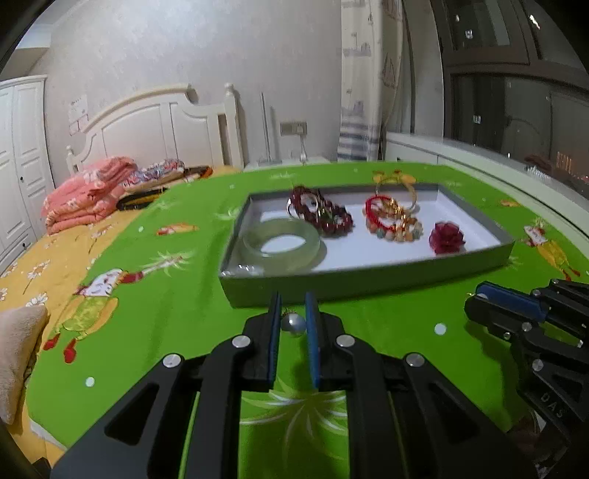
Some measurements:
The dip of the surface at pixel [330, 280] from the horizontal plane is 89 deg.
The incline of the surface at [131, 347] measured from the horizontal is 0 deg.
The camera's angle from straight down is 59 deg.
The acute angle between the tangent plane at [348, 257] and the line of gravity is 90 deg.
